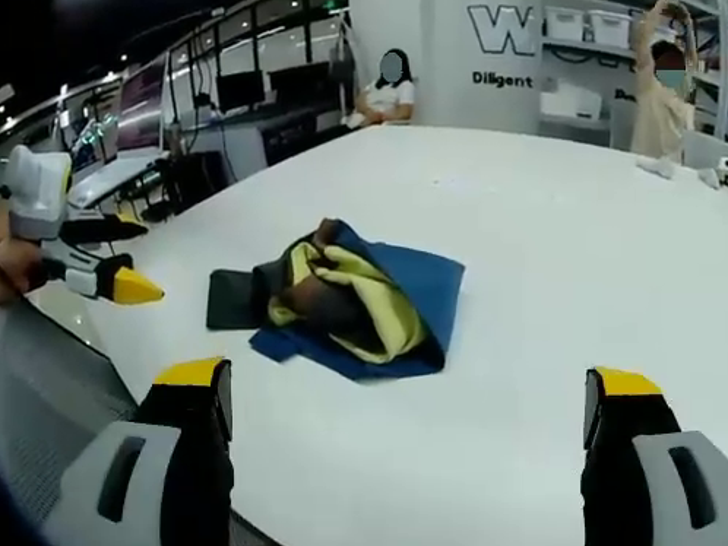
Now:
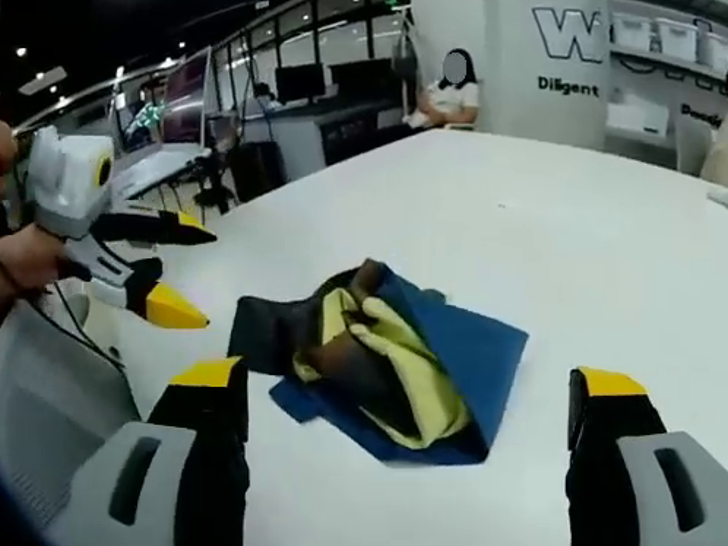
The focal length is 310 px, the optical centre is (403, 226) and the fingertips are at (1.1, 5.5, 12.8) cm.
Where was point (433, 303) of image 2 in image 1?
[383, 249]
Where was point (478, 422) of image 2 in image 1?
[433, 332]
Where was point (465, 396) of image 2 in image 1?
[419, 310]
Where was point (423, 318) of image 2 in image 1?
[376, 256]
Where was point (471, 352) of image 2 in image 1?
[420, 278]
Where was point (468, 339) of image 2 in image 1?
[416, 269]
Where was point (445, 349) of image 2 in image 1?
[397, 273]
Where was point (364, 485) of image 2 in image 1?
[340, 404]
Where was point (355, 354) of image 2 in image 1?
[322, 290]
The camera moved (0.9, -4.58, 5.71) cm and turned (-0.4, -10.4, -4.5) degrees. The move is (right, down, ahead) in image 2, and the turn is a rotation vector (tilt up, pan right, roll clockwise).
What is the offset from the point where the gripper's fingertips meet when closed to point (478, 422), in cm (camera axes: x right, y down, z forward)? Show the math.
Match in image 1: (433, 332)
Lens distortion: too large to triangulate
Depth by eye ≈ 17.0 cm
Right of the camera ≈ 5.0 cm
Down from the camera ≈ 12.9 cm
Offset = (right, down, depth) - fingertips = (5.0, 12.9, 17.0) - (1.1, 5.5, 12.8) = (3.9, 7.4, 4.2) cm
Is that point where the fingertips would close? no
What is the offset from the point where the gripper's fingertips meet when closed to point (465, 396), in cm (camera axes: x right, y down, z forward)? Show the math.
Match in image 1: (419, 310)
Lens distortion: too large to triangulate
Depth by eye ≈ 17.7 cm
Right of the camera ≈ 4.0 cm
Down from the camera ≈ 11.0 cm
Offset = (right, down, depth) - fingertips = (4.0, 11.0, 17.7) - (1.1, 5.5, 12.8) = (2.9, 5.5, 4.9) cm
Is that point where the fingertips would close? no
